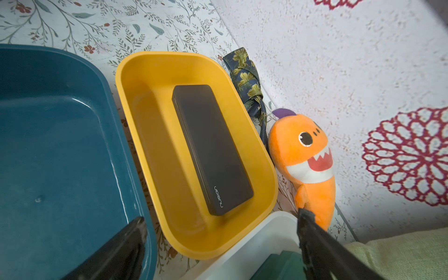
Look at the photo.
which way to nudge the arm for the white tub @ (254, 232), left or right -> Right, as far as I can tell.
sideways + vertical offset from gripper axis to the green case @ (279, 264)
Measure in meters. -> I'd say 0.075m right and 0.146m down.
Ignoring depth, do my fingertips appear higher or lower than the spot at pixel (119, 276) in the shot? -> In the shot, the fingertips appear higher than the spot at pixel (119, 276).
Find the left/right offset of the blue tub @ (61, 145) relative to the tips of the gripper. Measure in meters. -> 0.189m left.
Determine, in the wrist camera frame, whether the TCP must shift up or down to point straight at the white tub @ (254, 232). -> The gripper should go down.
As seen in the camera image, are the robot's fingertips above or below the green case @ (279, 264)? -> The robot's fingertips appear above the green case @ (279, 264) in the camera image.
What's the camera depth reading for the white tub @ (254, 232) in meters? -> About 0.180m from the camera.
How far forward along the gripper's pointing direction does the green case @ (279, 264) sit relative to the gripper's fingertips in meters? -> I'd say 0.054m.
